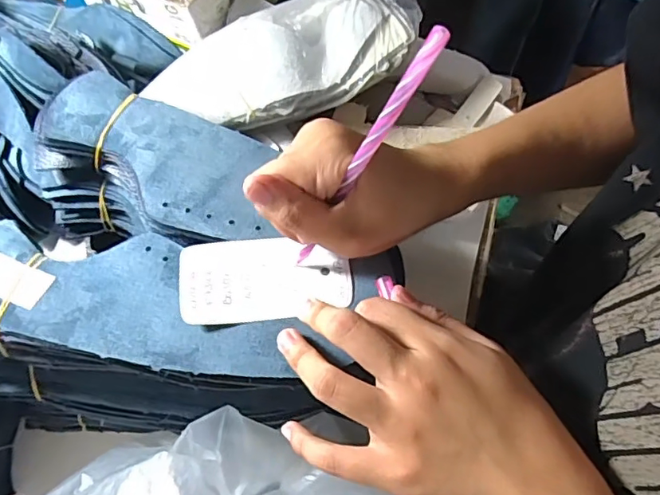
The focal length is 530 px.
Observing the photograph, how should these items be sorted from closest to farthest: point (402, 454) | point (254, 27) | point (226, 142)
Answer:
point (402, 454)
point (226, 142)
point (254, 27)

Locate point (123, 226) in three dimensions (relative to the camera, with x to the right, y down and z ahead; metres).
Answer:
(-0.170, -0.017, 0.437)

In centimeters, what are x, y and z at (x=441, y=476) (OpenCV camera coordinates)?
(5.4, 11.0, 26.0)

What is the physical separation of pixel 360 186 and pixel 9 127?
40.2 cm

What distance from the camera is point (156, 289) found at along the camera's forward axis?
0.332m

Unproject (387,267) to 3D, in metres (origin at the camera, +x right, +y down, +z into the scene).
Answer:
(0.037, 0.013, 0.340)

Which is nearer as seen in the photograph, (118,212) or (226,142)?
(226,142)

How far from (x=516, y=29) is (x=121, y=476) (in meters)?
1.042

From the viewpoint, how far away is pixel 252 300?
32.5cm

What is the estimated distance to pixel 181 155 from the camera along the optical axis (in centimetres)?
37.1

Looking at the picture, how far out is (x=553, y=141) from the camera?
344 millimetres

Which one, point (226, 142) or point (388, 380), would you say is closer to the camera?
point (388, 380)

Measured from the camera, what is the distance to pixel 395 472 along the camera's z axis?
0.869ft

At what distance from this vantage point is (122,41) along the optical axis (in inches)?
22.32

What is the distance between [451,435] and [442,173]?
0.486 ft

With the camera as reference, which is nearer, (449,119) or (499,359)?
(499,359)

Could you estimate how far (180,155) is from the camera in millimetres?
371

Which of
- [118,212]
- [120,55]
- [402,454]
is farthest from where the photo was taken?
[120,55]

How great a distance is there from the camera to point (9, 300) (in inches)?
13.16

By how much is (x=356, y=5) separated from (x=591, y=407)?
36.7 centimetres

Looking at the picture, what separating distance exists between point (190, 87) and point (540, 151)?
336 mm

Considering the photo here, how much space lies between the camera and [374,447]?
0.275 meters

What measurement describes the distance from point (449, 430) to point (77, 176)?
1.101 feet
